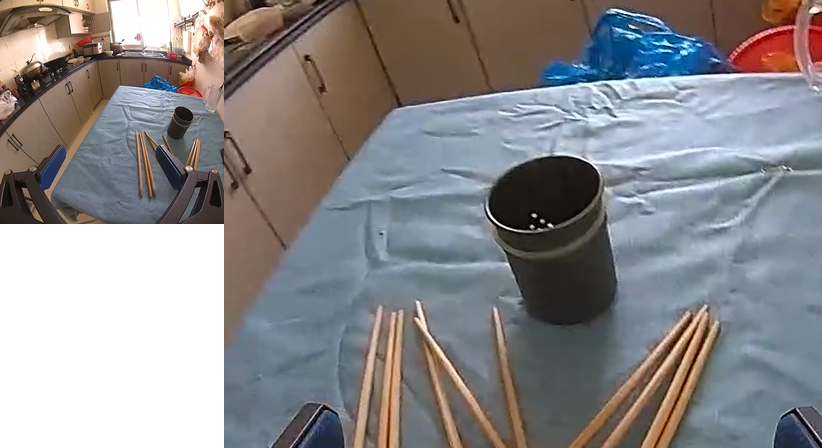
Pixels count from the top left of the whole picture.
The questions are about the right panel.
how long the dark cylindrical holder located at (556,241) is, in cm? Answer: 12.4 cm.
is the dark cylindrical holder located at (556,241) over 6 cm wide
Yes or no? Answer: Yes.
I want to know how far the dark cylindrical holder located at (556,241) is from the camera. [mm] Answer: 344 mm.
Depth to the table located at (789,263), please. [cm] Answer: 39.7 cm.
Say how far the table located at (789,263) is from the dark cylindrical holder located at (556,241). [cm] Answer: 19.1 cm.
